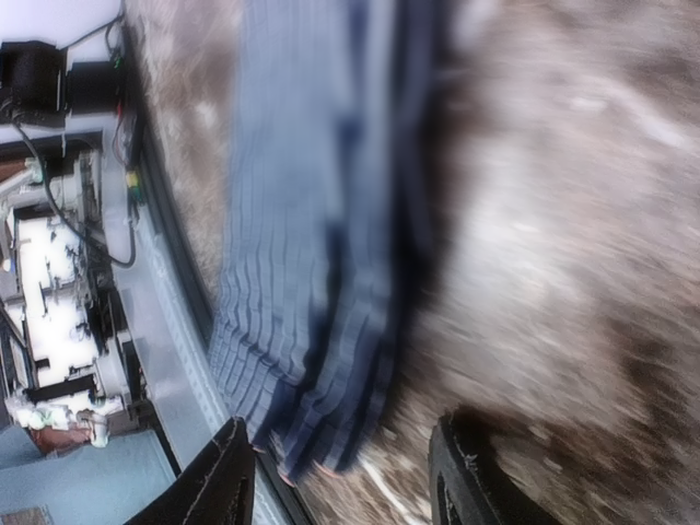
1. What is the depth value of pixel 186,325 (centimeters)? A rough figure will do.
26 centimeters or so.
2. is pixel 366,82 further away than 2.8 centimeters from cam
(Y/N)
Y
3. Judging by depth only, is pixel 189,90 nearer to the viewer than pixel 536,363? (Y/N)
N
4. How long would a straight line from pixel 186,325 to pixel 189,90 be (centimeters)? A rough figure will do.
approx 17 centimeters
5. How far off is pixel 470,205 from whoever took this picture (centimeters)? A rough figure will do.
Somewhere near 8 centimeters.
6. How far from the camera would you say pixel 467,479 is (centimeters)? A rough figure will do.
Pixel 467,479 sits about 7 centimeters away.
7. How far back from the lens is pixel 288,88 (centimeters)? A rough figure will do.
10 centimeters, roughly.
